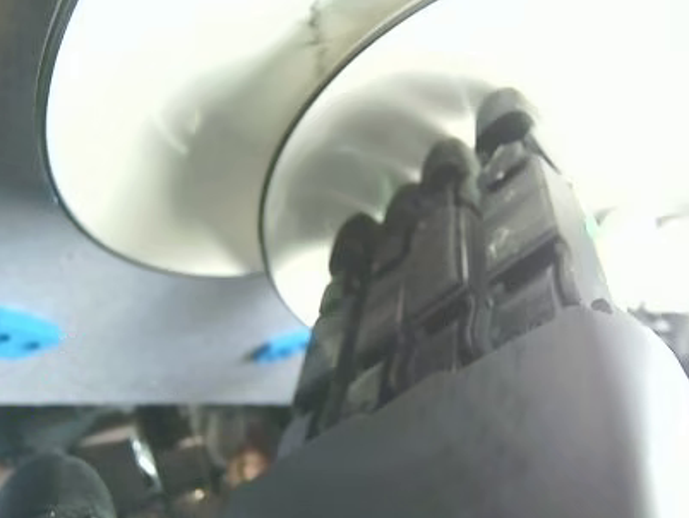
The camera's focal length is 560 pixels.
(1) closer to camera: pixel column 163, row 450 or pixel column 69, row 349?
Solution: pixel column 69, row 349
(2) Where along the depth axis is pixel column 129, row 319, counting from the camera, in cm?
Solution: 29.0cm
(3) Depth estimate for pixel column 12, row 244, please. (in cm)
Solution: 18.9cm
(4) How distant is pixel column 12, row 244 from pixel column 239, row 335, in cm?
Solution: 21.8cm
(5) Compared with pixel column 24, row 199, is pixel column 251, row 328 closer to the camera?
Solution: no
(6) So how far away from us is pixel column 239, row 335 in this picture, in cm?
Solution: 39.6cm
